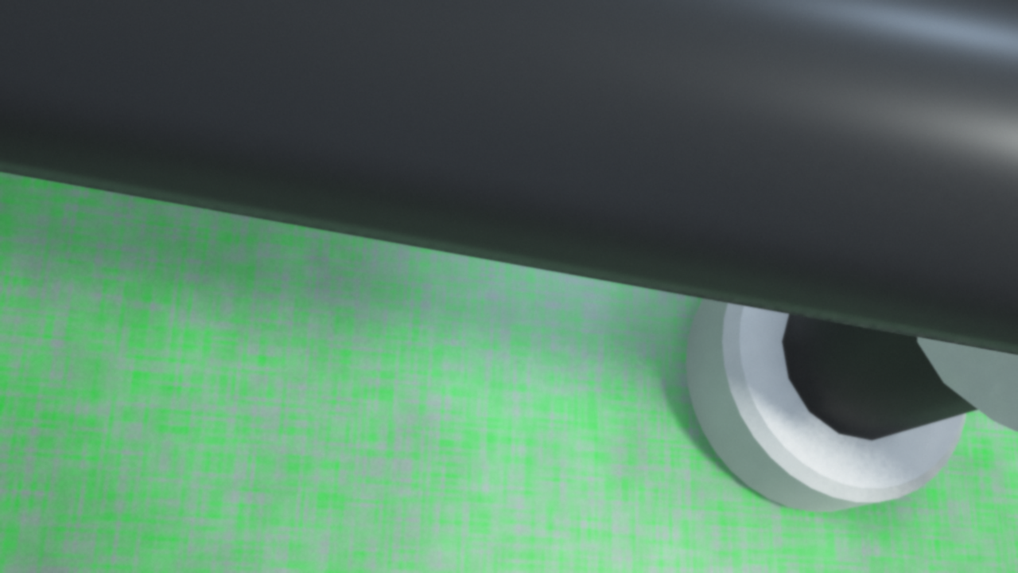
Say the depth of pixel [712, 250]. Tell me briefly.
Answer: 5.5 inches, roughly.
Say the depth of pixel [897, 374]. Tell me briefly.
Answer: 12.1 inches, roughly.
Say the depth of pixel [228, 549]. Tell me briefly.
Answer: 12.6 inches, roughly.
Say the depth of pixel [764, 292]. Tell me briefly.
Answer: 5.7 inches, roughly.
